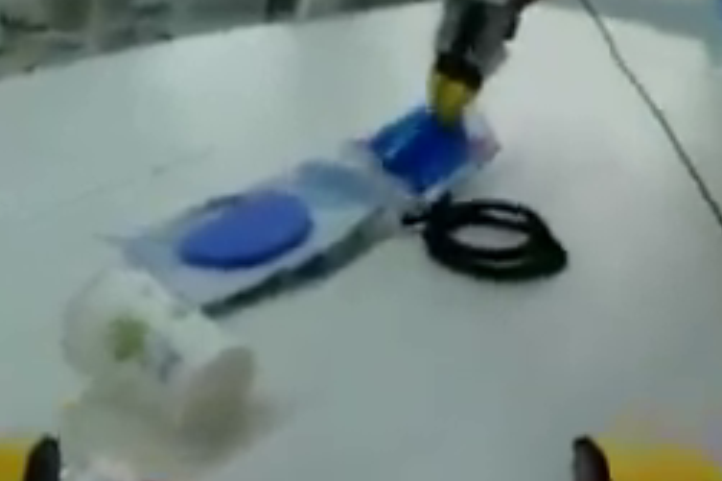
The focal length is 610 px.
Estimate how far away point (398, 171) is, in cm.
53.6
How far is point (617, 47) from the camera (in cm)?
130.0
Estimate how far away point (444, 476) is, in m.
0.260
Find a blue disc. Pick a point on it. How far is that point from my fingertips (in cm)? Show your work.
Where the fingertips would meet: at (301, 421), depth ≈ 12.4 cm
Blue disc: at (251, 228), depth ≈ 45.9 cm
Forward = object depth − fingertip depth = 45.9 − 12.4 = 33.5 cm
Right of the fingertips ≈ -4.4 cm
Down from the fingertips ≈ -1.8 cm
Distance = √(forward² + right² + down²) = √(33.5² + (-4.4)² + (-1.8)²) = 33.8 cm
